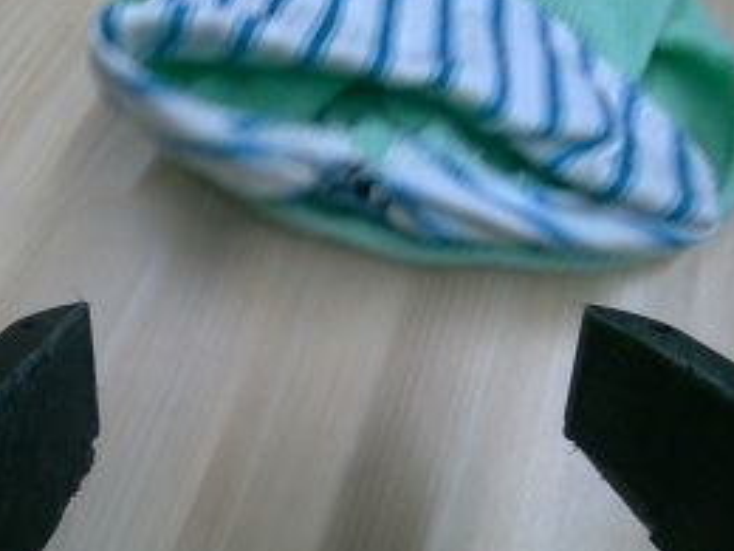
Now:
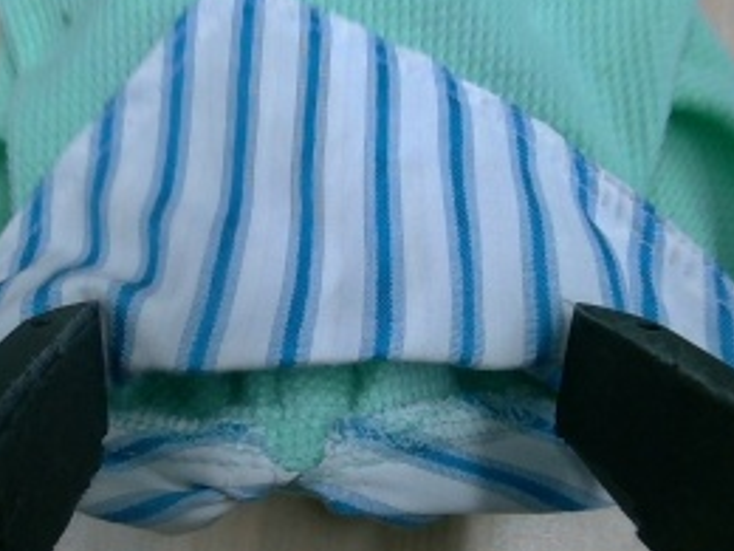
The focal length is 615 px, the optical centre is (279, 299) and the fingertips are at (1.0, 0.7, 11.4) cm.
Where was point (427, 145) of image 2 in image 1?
[478, 7]
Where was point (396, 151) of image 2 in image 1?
[456, 5]
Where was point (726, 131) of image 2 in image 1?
[703, 62]
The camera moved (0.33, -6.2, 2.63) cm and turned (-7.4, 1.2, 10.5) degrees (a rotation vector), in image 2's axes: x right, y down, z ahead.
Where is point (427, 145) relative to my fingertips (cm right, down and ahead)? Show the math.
In image 1: (478, 7)
Lens distortion: small
Corrected for the turn = (478, 7) rotated by (7.4, -1.2, -10.5) degrees = (411, -128)
Disparity in y = -128 − 145 = -273 px
Pixels from centre = -128 − 299 = -427 px
Depth = (focal length × move down − pixels from centre × move ahead) / disparity = (615 × (-6.2) − (-427) × 2.63) / (-273) = (-3813 − (-1123.01)) / (-273) = -2689.99 / (-273) = 9.9 cm
Right of the camera = (x − centre x) × depth / focal length = (427 − 279) × 9.9 / 615 = 2.4 cm
Down from the camera = (y − centre y) × depth / focal length = (145 − 299) × 9.9 / 615 = -2.5 cm
Offset = (right, down, depth) − fingertips = (2.4, -2.5, 9.9) − (1.0, 0.7, 11.4) = (1.4, -3.2, -1.5) cm
If I closed now, would that point be between the fingertips? no
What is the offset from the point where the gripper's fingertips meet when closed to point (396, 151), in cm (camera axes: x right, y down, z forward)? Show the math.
In image 1: (456, 5)
Lens distortion: small
Corrected for the turn = (456, 5) rotated by (7.4, -1.2, -10.5) degrees = (387, -127)
Disparity in y = -127 − 151 = -278 px
Pixels from centre = -127 − 299 = -426 px
Depth = (focal length × move down − pixels from centre × move ahead) / disparity = (615 × (-6.2) − (-426) × 2.63) / (-278) = (-3813 − (-1120.38)) / (-278) = -2692.62 / (-278) = 9.7 cm
Right of the camera = (x − centre x) × depth / focal length = (396 − 279) × 9.7 / 615 = 1.8 cm
Down from the camera = (y − centre y) × depth / focal length = (151 − 299) × 9.7 / 615 = -2.3 cm
Offset = (right, down, depth) − fingertips = (1.8, -2.3, 9.7) − (1.0, 0.7, 11.4) = (0.8, -3.0, -1.7) cm
If I closed now, would that point be between the fingertips? no
